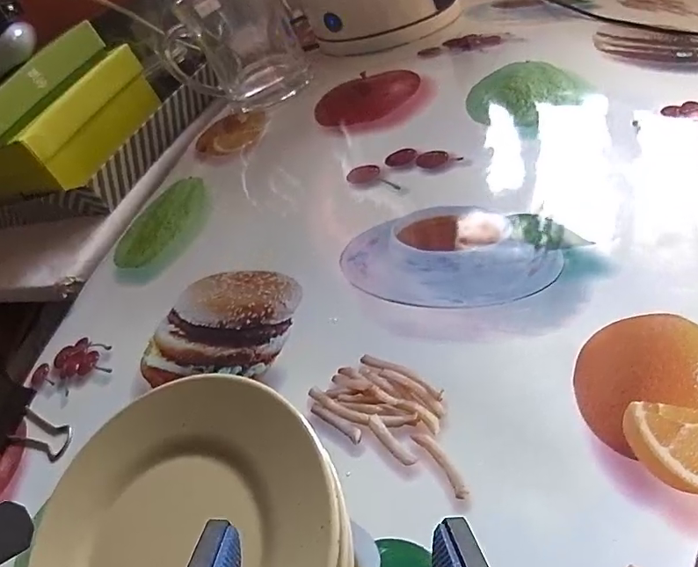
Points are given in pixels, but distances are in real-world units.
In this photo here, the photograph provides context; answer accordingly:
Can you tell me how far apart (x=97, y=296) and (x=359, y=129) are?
0.708 ft

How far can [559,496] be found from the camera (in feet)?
0.531

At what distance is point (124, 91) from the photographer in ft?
1.574

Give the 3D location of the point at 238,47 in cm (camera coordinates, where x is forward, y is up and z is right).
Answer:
(42.5, 20.6, -9.0)

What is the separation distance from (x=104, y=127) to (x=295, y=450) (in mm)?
423

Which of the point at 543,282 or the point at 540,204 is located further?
the point at 540,204

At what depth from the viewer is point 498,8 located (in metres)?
0.455

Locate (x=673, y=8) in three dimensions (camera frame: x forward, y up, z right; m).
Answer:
(0.375, 0.262, 0.284)

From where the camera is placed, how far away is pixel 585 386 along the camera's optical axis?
0.185 m

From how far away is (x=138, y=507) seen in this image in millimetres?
193

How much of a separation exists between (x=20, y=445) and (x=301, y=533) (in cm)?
23.6

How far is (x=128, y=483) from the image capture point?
0.665 ft

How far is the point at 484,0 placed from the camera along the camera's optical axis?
47.9cm

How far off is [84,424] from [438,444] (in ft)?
0.661

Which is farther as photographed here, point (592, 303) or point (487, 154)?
point (487, 154)

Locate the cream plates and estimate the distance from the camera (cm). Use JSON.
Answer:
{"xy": [182, 499], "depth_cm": 18.8}

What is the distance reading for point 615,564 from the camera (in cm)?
13.9

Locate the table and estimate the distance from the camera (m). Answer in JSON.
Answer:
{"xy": [508, 166], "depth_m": 0.285}

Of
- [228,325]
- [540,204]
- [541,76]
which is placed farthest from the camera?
[541,76]
